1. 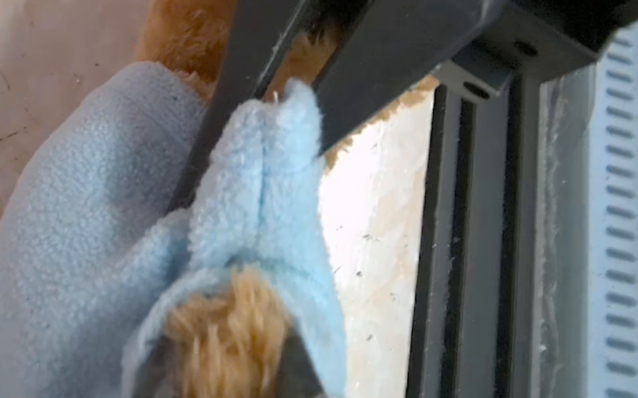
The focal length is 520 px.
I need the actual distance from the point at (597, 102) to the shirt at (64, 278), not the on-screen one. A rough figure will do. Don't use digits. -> Thirty-two centimetres
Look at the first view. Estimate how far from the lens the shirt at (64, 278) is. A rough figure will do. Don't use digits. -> Eleven centimetres
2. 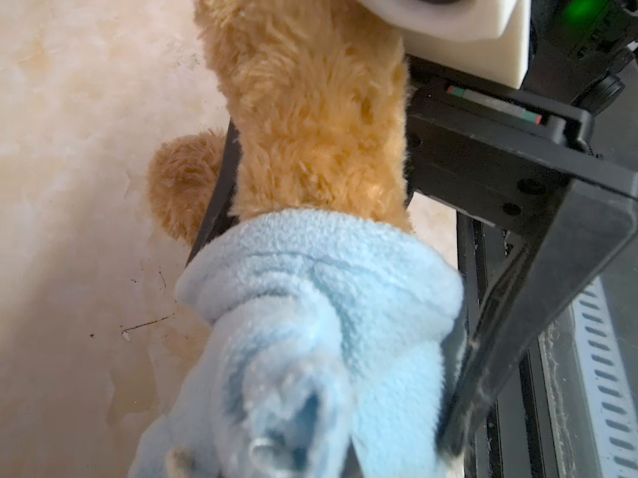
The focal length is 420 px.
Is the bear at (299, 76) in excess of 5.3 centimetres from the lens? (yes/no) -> Yes
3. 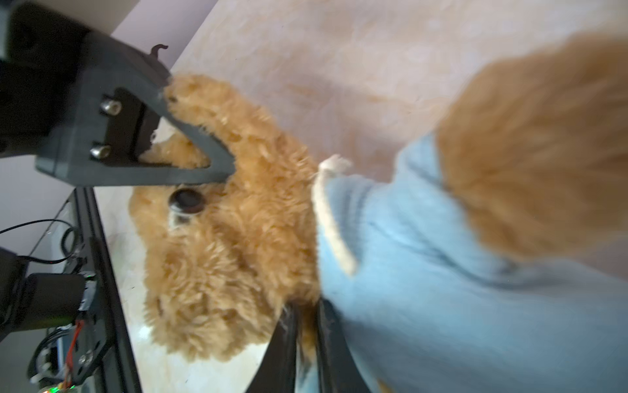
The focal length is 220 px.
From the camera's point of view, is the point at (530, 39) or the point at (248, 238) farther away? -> The point at (530, 39)
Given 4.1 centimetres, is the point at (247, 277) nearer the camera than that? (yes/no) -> No
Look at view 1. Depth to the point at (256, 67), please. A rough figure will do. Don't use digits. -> Ten centimetres
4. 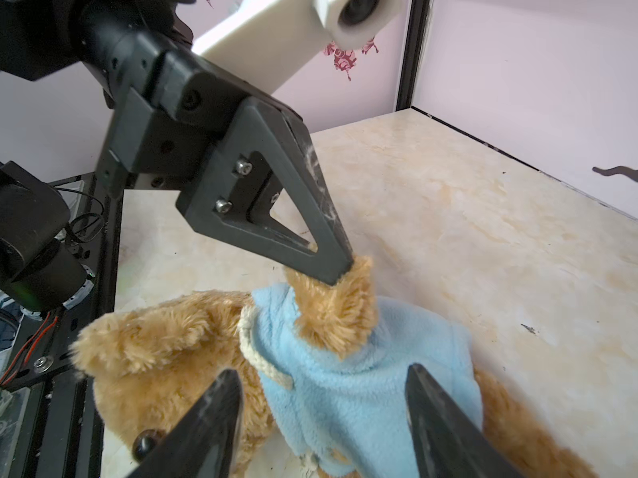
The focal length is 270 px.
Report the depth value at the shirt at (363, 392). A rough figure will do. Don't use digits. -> Thirteen centimetres
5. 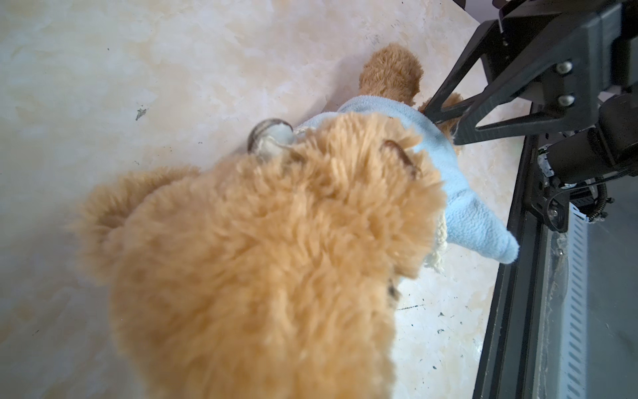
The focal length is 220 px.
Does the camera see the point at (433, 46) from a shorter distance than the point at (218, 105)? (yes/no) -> No
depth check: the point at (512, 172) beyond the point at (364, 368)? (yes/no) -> Yes
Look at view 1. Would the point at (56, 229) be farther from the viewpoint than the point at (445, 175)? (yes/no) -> No
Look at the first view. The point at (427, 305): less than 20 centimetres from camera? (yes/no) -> No
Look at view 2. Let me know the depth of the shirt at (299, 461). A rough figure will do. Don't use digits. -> Seven centimetres
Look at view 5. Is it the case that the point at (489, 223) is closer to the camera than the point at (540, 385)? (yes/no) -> Yes
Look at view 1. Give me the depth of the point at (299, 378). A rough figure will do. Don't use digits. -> Nine centimetres
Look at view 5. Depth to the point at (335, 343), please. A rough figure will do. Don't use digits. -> Six centimetres
